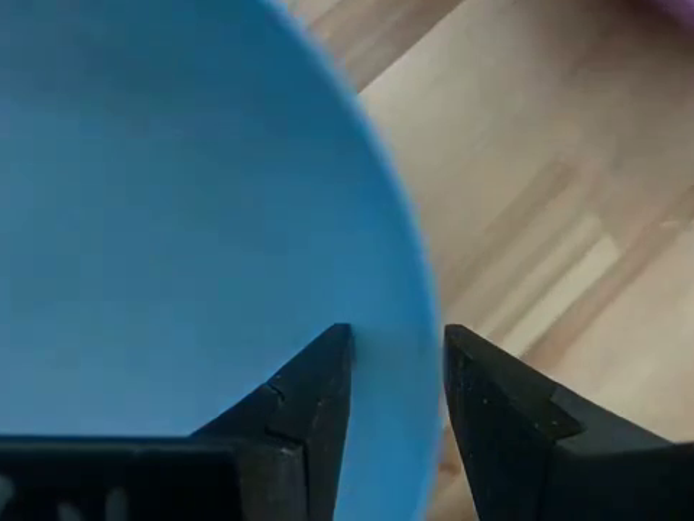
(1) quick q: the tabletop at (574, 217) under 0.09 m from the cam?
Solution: Nope
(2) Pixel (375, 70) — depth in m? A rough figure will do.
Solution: 0.11
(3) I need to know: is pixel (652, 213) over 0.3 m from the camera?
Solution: Nope
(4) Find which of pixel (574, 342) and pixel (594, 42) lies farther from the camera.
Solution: pixel (574, 342)
